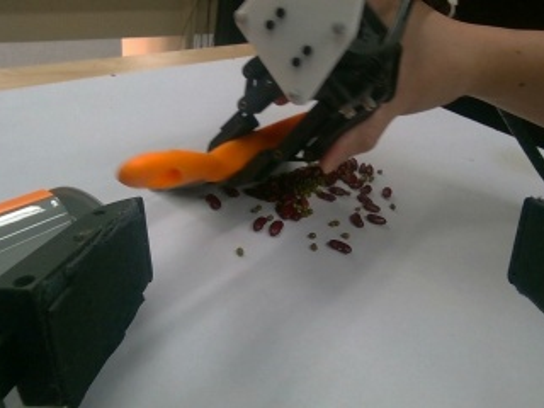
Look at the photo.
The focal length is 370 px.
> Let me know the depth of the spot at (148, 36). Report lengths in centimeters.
168.1 cm
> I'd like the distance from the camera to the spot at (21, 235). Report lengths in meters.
0.222 m
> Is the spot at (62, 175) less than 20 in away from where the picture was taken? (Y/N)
Y
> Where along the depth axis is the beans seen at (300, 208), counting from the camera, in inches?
11.6 in
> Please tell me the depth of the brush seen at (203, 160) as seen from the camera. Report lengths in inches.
9.2 in
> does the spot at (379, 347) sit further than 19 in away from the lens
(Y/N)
N
